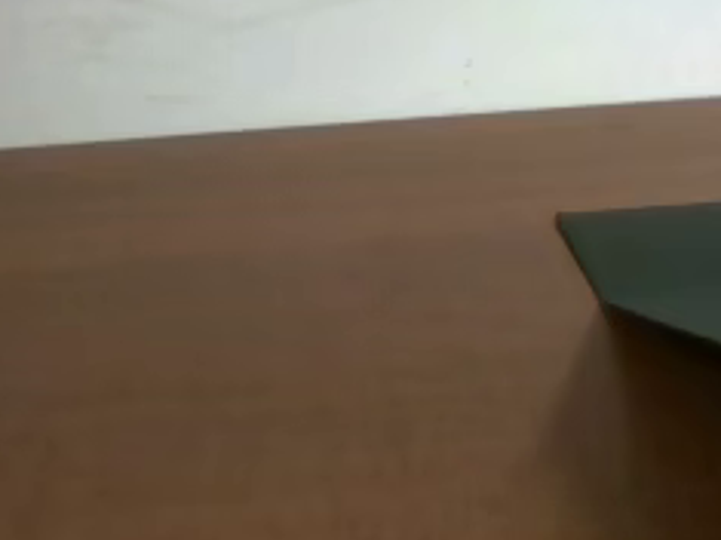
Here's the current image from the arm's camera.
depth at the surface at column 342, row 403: 39.4 cm
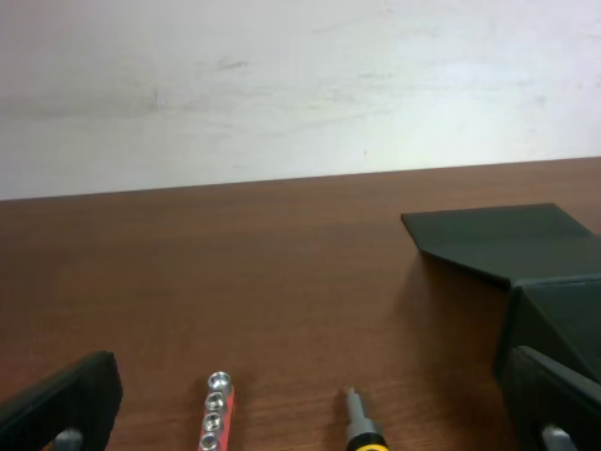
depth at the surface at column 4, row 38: 51.5 cm
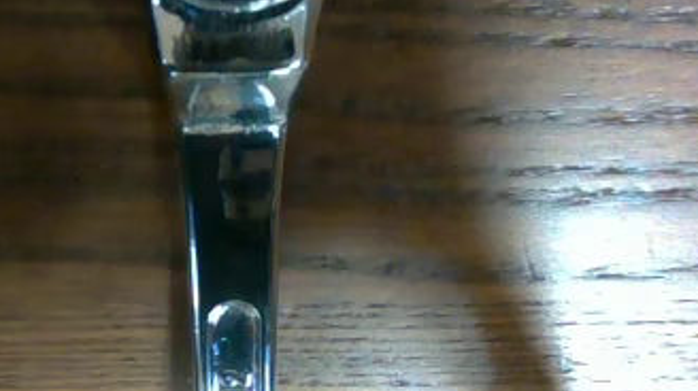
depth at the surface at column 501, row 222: 8.9 cm
